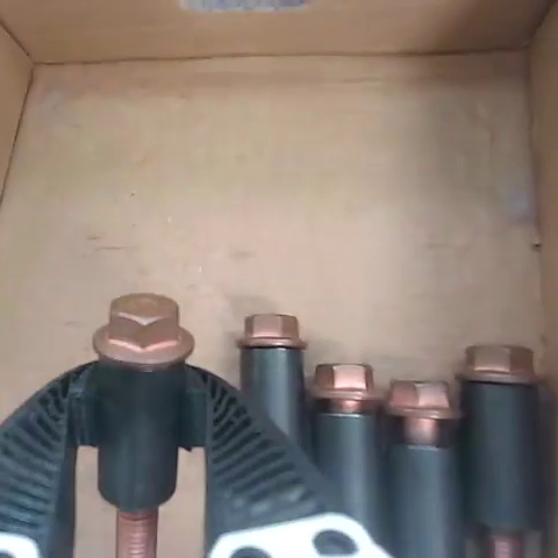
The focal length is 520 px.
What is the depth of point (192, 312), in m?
0.181
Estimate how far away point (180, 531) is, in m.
0.164
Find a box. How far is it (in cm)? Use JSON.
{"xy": [345, 165], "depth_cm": 18.2}
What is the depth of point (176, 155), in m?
0.198
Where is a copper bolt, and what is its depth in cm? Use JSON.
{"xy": [265, 330], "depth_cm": 15.6}
